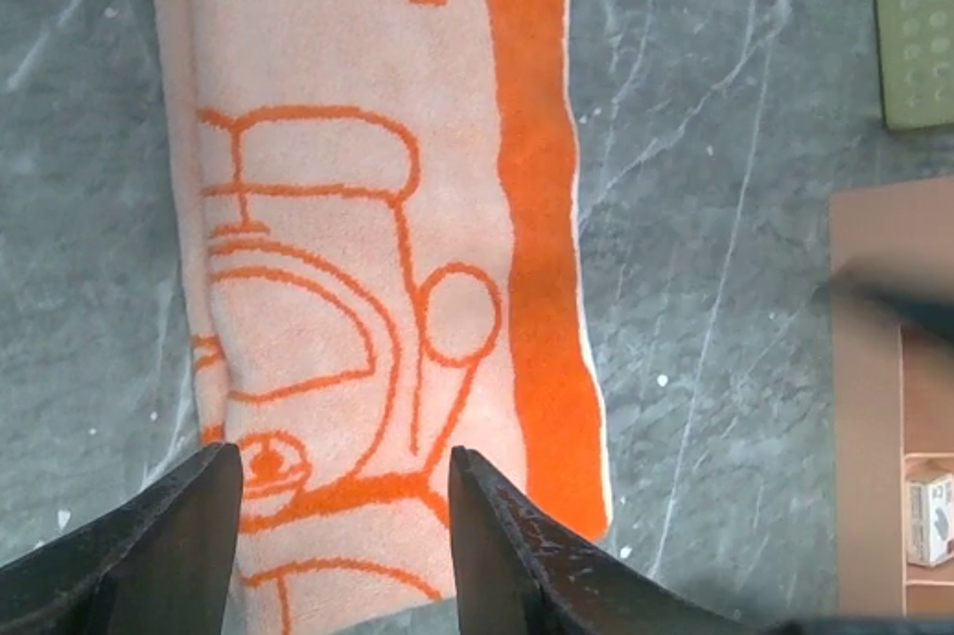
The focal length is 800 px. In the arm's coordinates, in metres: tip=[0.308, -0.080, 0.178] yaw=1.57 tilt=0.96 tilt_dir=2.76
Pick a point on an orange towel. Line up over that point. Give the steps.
Orange towel: at (363, 32)
Going straight down, the gripper lands at: (148, 400)
Gap right in the image ≈ 0.078 m
Gap up in the image ≈ 0.145 m
Image right, in the arm's axes = (cos(yaw), sin(yaw)) = (cos(1.57), sin(1.57)) = (0.001, 1.000)
Image up, in the arm's axes = (-sin(yaw), cos(yaw)) = (-1.000, 0.001)
Move = gap right × image right + gap up × image up = 0.078 × (0.001, 1.000) + 0.145 × (-1.000, 0.001) = (-0.145, 0.078) m
Target = tip + move = (0.308, -0.080) + (-0.145, 0.078) = (0.163, -0.002) m
Length of the move = √((-0.145)² + 0.078²) = 0.165 m
Lined up already (within 0.02 m)? 0.165 ≥ 0.02, so no
